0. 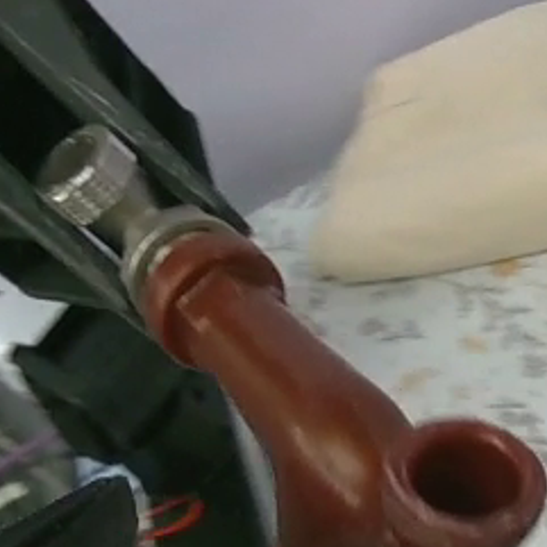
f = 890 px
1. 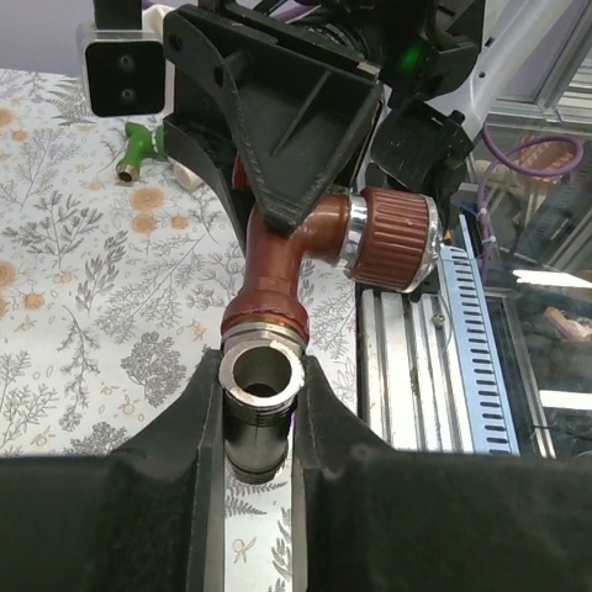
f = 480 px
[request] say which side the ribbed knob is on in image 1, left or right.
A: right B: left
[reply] A
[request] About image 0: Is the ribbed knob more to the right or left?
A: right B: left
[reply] B
